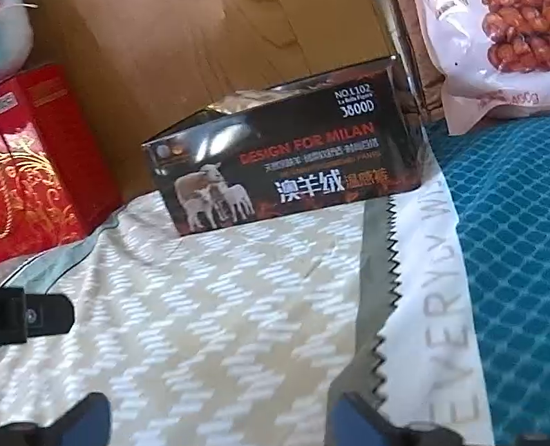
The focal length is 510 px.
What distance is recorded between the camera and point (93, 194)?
0.567 m

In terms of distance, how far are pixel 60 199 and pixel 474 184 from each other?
414 mm

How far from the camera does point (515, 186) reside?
276 mm

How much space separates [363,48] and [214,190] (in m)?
0.249

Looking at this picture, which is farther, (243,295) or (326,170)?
(326,170)

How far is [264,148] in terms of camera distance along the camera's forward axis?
366 millimetres

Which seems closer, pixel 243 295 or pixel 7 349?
pixel 243 295

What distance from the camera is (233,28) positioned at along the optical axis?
51.9 centimetres

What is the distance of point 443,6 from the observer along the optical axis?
39.9cm

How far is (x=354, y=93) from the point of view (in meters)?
0.330

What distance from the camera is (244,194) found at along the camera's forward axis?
0.387 metres

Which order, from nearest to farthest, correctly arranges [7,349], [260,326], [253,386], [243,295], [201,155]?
[253,386], [260,326], [243,295], [7,349], [201,155]

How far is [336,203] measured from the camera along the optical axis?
36.9cm

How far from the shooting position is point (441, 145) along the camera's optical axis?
40.8 centimetres

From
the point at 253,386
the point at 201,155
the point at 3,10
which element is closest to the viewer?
the point at 253,386

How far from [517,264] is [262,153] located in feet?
0.662

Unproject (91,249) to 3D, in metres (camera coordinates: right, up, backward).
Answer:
(-0.179, -0.024, -0.480)

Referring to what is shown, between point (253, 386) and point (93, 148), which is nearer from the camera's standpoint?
point (253, 386)

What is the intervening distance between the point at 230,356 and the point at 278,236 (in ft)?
0.408

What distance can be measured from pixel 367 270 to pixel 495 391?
4.36 inches

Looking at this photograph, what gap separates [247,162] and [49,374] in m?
0.202

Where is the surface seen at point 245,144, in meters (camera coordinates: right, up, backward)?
(-0.021, 0.057, -0.369)

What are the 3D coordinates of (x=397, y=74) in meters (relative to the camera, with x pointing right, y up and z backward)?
(0.092, 0.110, -0.363)
